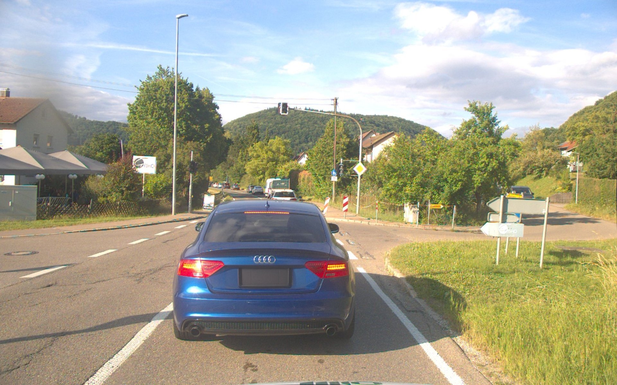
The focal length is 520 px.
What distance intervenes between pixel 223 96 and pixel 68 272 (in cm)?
3924

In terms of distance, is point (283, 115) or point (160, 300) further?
point (283, 115)

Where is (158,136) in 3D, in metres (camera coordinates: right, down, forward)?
(-16.55, -5.41, 55.22)

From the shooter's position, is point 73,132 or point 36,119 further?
point 73,132

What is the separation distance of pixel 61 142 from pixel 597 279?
178 feet

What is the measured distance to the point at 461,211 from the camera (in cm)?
2788

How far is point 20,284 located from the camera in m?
8.74

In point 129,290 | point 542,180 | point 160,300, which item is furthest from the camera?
point 542,180

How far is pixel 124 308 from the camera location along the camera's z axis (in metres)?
6.81

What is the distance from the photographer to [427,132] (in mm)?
28649

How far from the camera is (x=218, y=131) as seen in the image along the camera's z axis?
70.7 m

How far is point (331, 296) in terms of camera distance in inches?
178

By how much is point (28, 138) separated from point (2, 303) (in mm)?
48046

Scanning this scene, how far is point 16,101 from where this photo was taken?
5141cm

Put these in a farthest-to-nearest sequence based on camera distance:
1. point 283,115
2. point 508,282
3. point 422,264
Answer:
point 283,115, point 422,264, point 508,282

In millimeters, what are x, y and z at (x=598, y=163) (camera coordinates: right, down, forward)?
(25083, -2147, 45666)

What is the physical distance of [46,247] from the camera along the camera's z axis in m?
14.7

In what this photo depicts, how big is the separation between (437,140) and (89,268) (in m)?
21.9

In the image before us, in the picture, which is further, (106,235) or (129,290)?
(106,235)

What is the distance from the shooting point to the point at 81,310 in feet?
21.5

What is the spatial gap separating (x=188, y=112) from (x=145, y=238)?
176ft

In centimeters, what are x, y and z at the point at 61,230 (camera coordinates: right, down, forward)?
(-963, 149, 1983)

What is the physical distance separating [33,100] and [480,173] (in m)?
44.6
